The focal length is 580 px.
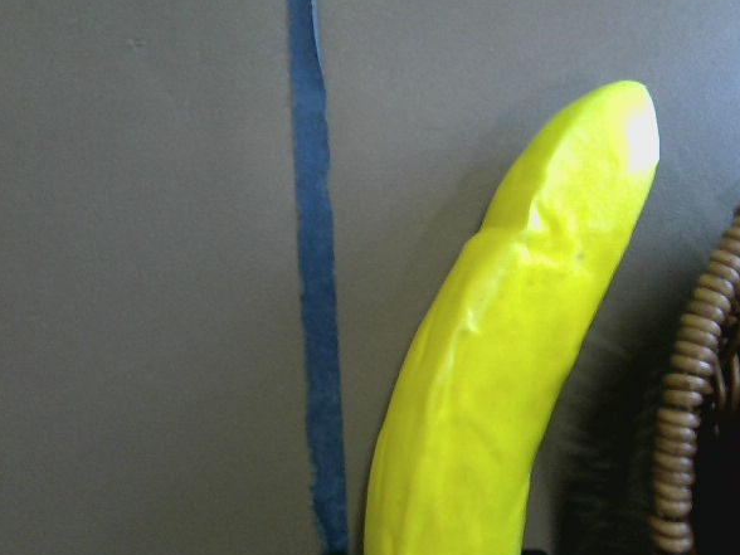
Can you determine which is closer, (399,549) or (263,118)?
(399,549)

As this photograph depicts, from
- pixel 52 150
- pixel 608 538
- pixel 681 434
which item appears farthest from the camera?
pixel 608 538

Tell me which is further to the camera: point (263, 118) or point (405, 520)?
point (263, 118)

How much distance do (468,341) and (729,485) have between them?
7.5cm

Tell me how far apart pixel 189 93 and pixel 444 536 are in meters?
0.129

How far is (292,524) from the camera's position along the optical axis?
15.8cm

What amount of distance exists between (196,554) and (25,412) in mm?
57

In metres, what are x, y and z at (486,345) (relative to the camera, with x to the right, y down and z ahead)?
(0.027, 0.016, 0.135)

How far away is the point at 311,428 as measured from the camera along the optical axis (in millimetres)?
160

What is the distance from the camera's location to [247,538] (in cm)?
15.6

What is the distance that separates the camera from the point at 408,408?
140 mm

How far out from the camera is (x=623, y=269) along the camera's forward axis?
17.9cm

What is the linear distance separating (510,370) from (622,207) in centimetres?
5.1

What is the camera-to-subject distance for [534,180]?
0.469ft

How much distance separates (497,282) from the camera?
0.137 metres

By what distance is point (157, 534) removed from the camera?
0.498 ft

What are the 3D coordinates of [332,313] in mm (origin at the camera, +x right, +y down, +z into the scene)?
(-10, 10, 162)

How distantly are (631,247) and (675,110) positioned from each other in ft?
0.157

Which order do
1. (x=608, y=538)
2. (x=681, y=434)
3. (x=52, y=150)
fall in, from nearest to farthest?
(x=681, y=434) < (x=52, y=150) < (x=608, y=538)

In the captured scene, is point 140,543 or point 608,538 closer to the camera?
point 140,543

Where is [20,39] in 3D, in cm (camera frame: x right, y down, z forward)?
(-9.0, -6.1, 15.0)

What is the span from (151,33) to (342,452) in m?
0.125

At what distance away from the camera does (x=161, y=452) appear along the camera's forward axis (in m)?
0.153
